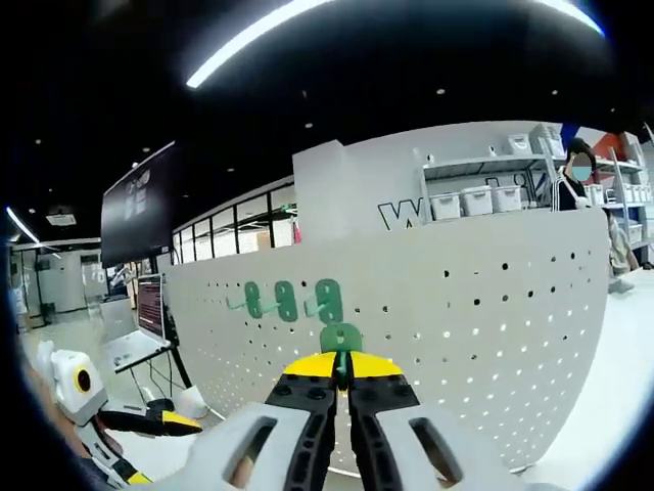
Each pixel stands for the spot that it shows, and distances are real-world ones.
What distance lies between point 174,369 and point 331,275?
3.403 ft

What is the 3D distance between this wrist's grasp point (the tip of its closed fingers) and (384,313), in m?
0.057

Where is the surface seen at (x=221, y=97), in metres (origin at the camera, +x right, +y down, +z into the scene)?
(-1.307, -1.699, 1.678)

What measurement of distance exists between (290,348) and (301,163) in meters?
2.996

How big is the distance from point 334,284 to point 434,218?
1957 millimetres

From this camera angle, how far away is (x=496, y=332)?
0.451 feet

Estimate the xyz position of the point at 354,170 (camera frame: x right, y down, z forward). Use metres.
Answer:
(0.200, -1.077, 2.747)

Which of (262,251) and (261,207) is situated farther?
(261,207)

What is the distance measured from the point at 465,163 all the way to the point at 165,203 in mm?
2292

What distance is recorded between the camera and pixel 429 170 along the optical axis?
1.922m

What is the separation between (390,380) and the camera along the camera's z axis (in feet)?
0.249

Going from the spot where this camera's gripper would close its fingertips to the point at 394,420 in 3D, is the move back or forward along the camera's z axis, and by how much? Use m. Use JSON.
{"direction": "back", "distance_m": 0.079}

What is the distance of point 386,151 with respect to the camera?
2572mm

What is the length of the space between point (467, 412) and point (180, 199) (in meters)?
5.051

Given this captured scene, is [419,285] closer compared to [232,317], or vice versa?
[419,285]

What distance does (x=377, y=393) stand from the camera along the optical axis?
0.067 meters

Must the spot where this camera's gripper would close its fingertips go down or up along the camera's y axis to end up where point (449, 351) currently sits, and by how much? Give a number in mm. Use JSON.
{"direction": "down", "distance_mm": 31}

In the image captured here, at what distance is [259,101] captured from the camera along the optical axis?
1924 mm

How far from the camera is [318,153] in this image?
2.768m

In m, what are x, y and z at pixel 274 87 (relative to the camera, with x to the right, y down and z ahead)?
(-0.700, -1.767, 1.766)

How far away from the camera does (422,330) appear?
0.539 ft

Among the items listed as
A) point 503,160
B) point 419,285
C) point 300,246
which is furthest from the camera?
point 503,160

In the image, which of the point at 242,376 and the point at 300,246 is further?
the point at 242,376

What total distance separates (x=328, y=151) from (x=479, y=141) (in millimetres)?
2042

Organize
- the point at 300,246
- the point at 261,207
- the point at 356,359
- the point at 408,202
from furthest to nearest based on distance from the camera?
1. the point at 261,207
2. the point at 408,202
3. the point at 300,246
4. the point at 356,359

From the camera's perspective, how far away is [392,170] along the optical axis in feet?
8.381

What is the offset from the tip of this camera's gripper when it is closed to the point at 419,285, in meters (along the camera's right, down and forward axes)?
(0.053, -0.027, 0.037)
